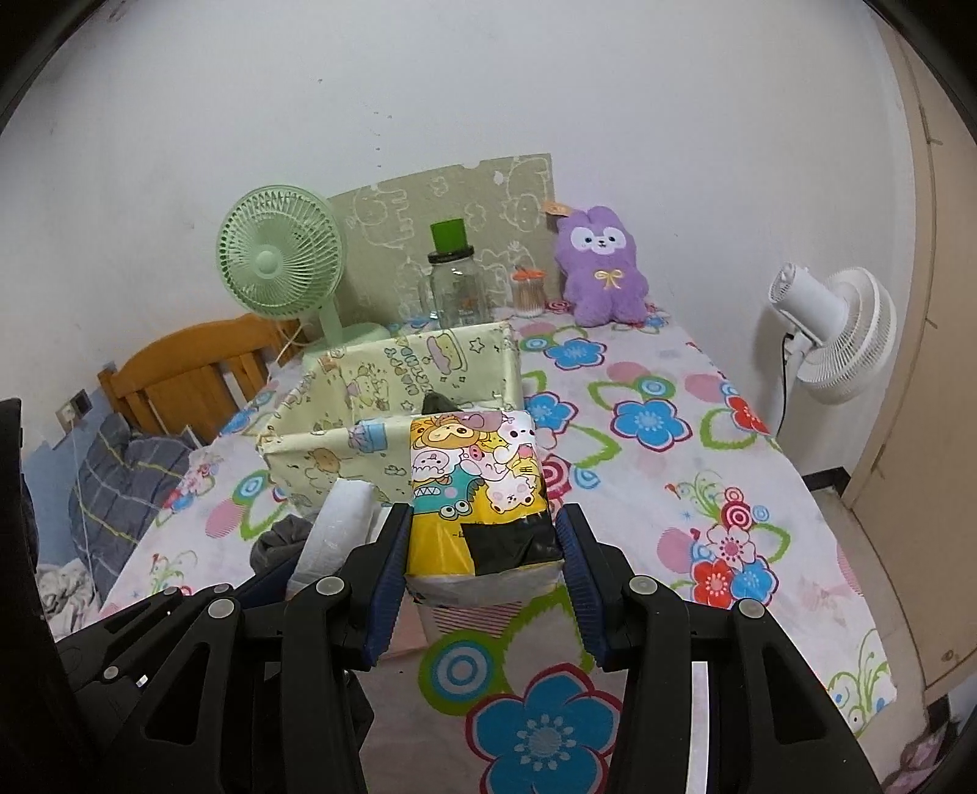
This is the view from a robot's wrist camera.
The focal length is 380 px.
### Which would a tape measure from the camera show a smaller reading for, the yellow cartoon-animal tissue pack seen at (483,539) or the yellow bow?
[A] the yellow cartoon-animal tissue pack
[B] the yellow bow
A

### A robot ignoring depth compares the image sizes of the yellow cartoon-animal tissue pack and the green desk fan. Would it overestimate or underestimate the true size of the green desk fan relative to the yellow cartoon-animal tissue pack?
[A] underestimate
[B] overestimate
A

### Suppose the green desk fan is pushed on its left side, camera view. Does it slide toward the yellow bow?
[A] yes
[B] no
A

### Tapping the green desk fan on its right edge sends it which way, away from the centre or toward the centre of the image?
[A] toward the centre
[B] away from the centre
B

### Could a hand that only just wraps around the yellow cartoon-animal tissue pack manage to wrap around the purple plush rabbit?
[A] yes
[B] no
B

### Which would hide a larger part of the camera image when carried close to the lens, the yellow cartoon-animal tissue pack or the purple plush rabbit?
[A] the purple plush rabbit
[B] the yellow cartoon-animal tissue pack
A

